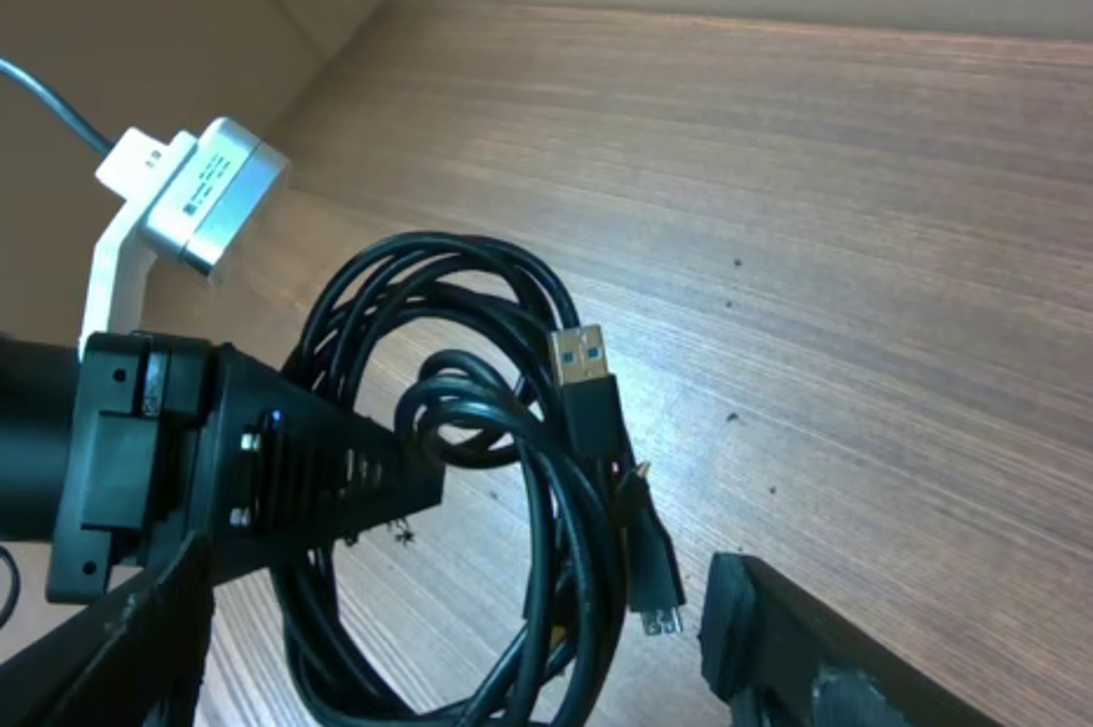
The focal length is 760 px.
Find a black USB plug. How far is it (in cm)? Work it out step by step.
Location: (578, 348)
Opposite edges: (567, 330), (669, 633)
Size in the image = √((669 − 567)² + (633 − 330)²) = 320 px
Actual size ≈ 8.0 cm
Depth = focal length × actual size ÷ size in the image = 760 × 8.0 ÷ 320 = 19.0 cm
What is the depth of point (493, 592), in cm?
43.0
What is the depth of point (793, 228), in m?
0.456
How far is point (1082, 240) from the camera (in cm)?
36.8
